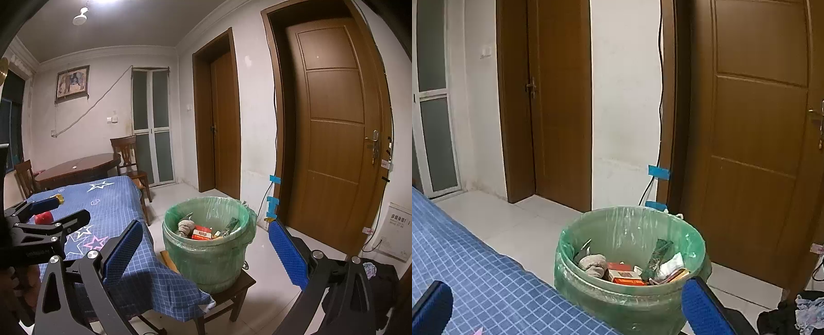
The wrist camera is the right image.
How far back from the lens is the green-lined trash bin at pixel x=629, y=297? 32.0 cm
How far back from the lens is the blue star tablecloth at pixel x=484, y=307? 24.7 cm
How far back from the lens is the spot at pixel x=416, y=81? 193.6 cm
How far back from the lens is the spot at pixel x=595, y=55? 152.6 cm
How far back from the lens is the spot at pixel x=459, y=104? 230.0 cm
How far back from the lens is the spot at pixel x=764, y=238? 140.8 cm
